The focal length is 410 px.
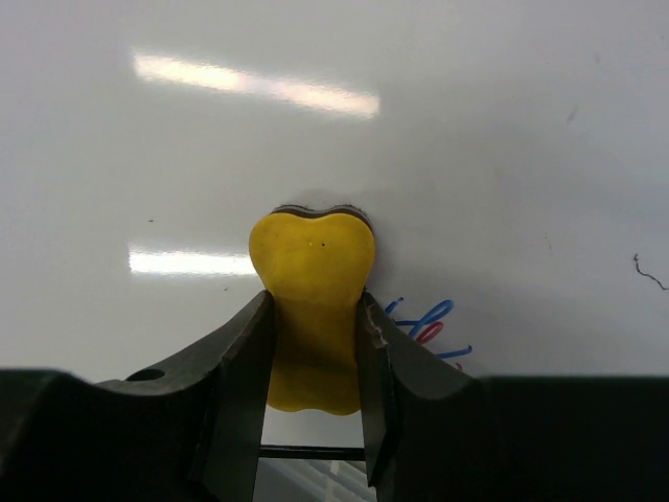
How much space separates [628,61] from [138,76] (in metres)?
0.171

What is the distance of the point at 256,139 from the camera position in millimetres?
160

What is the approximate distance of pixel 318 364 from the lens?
5.51 inches

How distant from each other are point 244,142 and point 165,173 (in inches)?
1.39

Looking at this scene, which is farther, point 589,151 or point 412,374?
point 589,151

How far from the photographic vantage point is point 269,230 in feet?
0.420

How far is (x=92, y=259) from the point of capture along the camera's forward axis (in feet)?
0.587

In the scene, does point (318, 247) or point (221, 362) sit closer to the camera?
point (221, 362)

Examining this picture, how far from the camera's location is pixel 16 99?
0.156 m

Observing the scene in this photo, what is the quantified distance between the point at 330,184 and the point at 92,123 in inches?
3.82

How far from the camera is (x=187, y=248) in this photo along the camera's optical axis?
0.567ft

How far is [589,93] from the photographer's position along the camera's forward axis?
14.0cm

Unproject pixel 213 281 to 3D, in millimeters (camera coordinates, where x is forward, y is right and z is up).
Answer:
(175, -52, -11)

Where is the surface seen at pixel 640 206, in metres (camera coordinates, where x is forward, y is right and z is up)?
(0.140, 0.106, 0.018)

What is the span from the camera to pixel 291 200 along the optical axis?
0.166 m

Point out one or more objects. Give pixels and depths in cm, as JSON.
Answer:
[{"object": "eraser", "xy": [313, 298], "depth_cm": 13.1}]

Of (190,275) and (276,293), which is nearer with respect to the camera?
(276,293)

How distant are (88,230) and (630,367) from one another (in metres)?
0.227
